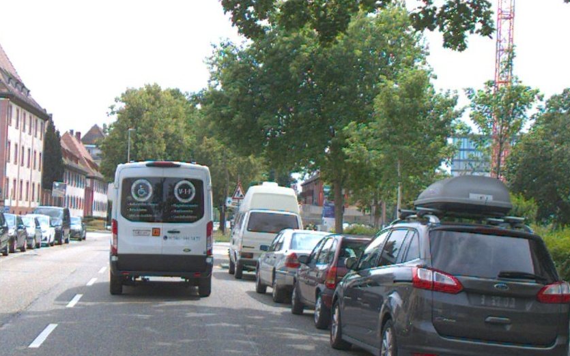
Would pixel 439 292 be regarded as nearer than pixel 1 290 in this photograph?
Yes

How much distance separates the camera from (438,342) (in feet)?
35.4

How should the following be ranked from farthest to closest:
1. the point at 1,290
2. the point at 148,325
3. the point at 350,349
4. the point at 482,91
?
1. the point at 482,91
2. the point at 1,290
3. the point at 148,325
4. the point at 350,349

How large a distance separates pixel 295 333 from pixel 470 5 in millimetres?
7496

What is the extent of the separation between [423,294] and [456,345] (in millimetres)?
554

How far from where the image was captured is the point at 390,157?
3310 cm

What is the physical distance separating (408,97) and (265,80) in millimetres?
11065

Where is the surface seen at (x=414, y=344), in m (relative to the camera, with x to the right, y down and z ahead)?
(1.27, 1.56, 10.97)

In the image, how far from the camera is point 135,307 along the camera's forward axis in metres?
18.5

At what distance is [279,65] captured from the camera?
1746 inches

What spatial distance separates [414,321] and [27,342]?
16.0ft

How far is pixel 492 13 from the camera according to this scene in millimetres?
20374

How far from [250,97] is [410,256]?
3151 cm

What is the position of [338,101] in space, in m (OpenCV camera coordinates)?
(2.08, -2.87, 43.67)

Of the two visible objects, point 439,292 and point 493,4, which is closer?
point 439,292

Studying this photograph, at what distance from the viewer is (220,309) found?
60.7 ft

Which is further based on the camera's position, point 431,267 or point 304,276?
point 304,276

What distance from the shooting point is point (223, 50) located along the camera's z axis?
42.8 m

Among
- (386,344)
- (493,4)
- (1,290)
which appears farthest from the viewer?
(1,290)

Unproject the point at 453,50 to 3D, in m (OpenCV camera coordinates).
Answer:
(3.13, -2.28, 21.15)

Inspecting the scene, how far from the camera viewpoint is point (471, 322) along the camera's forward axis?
35.5 feet

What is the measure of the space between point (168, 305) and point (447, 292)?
895 cm

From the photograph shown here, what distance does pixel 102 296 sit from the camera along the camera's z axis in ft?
68.1
